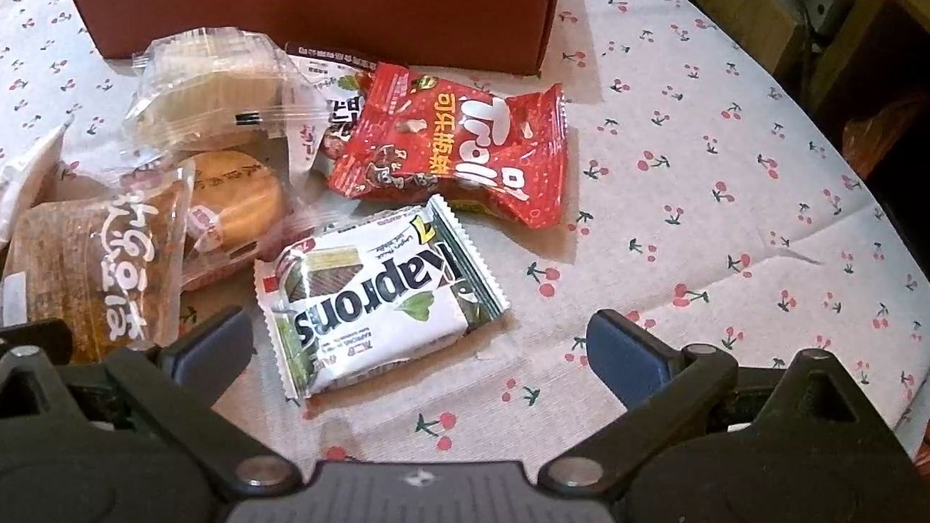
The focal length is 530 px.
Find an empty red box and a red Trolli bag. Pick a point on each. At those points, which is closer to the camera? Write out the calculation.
Empty red box: at (329, 8), depth ≈ 26.2 cm
Red Trolli bag: at (456, 153), depth ≈ 23.5 cm
Comparison: 23.5 < 26.2
Closer: red Trolli bag
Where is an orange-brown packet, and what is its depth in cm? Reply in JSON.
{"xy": [92, 272], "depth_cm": 15.4}
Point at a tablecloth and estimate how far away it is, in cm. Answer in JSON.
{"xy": [734, 159], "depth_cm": 25.2}
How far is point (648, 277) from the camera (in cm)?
21.3
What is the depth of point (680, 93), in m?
0.281
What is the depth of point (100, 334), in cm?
14.9
